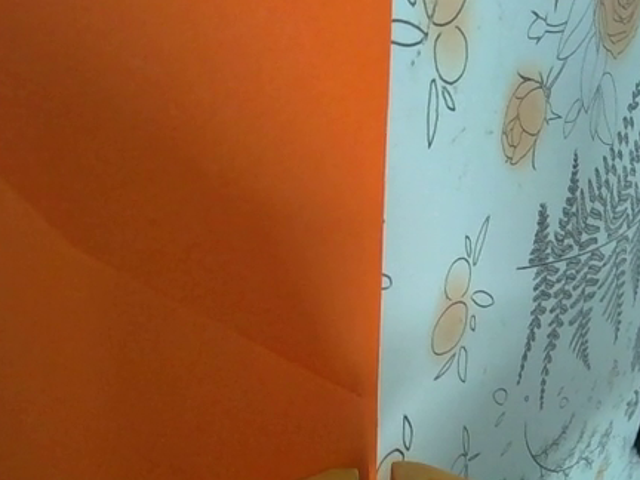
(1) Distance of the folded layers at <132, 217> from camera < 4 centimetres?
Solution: no
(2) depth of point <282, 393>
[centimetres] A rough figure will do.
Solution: 8 centimetres
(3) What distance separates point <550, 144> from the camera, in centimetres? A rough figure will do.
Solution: 13 centimetres
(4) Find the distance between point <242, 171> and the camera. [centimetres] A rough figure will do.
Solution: 6 centimetres
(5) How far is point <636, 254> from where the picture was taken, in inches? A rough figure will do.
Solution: 8 inches
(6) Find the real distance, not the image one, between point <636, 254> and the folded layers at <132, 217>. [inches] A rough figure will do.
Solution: 8 inches
